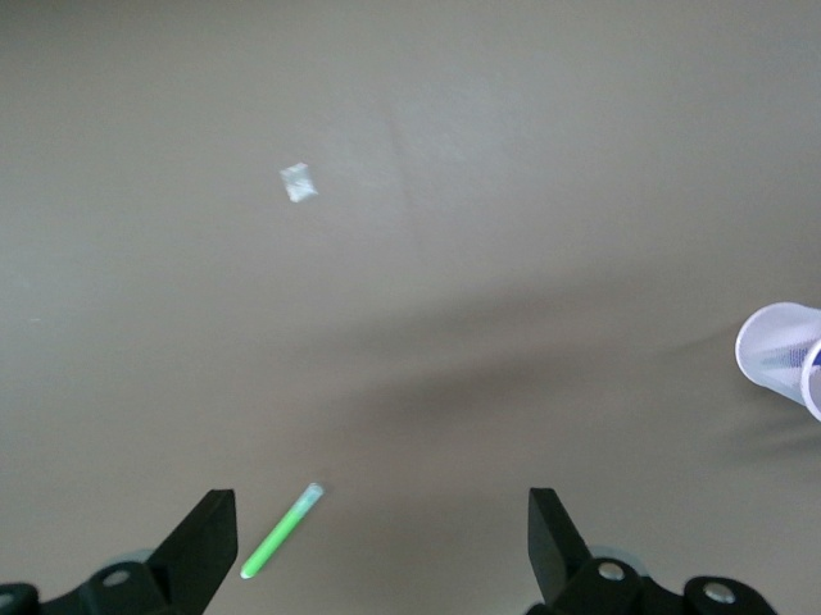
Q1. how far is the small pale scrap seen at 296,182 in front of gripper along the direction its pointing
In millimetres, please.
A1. 302 mm.

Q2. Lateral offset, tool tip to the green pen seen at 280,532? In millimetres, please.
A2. Left by 133 mm.

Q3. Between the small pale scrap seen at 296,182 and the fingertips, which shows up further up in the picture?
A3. The small pale scrap seen at 296,182.

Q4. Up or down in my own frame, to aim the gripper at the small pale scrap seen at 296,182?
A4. Up.

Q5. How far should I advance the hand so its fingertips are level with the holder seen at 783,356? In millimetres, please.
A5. 246 mm.

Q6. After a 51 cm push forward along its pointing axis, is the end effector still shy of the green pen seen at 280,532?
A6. No.

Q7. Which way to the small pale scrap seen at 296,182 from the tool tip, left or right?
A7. Left.

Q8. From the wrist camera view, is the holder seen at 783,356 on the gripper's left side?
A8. No.

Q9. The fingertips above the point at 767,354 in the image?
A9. No.

